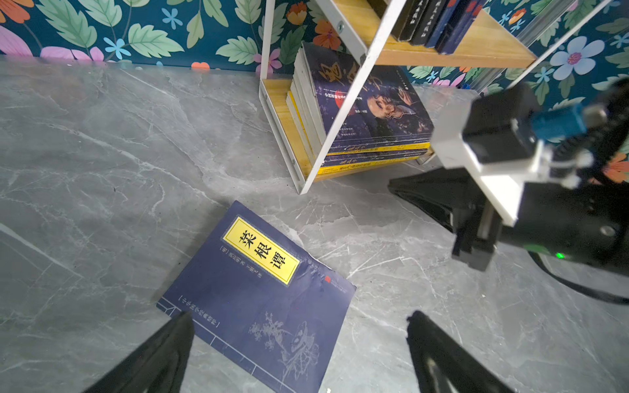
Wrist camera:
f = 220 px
The side of the image the cover located at <387, 119> must move toward to reach the navy book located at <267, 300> is the left.
In image terms, the vertical direction the cover located at <387, 119> must move to reach the navy book is down.
The position of the cover located at <387, 119>, relative to the yellow title label located at <243, 236> in the camera's left/right, up/down and forward/back directions, is 0.20 meters right, 0.15 meters up and 0.07 meters forward.
